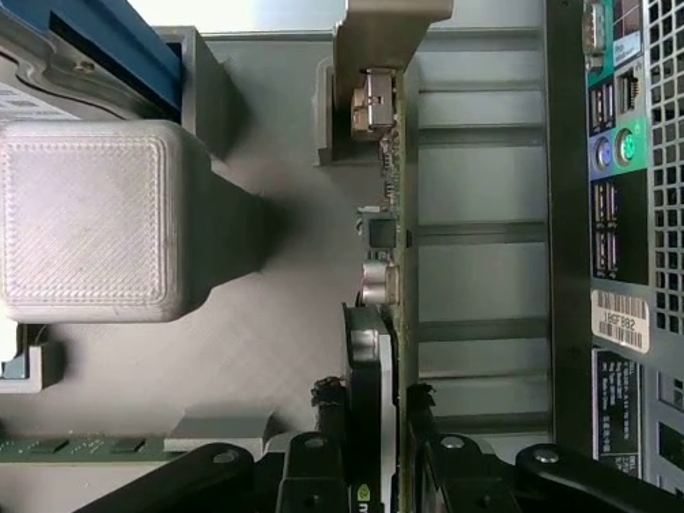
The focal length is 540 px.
real distance the spot at pixel <438, 230> to the spot at pixel <377, 421> ... 10cm
distance from camera to the spot at pixel <429, 191> ... 22cm
less depth (the spot at pixel <165, 266> vs the spot at pixel <521, 376>) ... The spot at pixel <165, 266>
distance between the spot at pixel <429, 191> and the spot at pixel <165, 266> ... 16cm
viewer distance to the spot at pixel <620, 117> ... 18cm
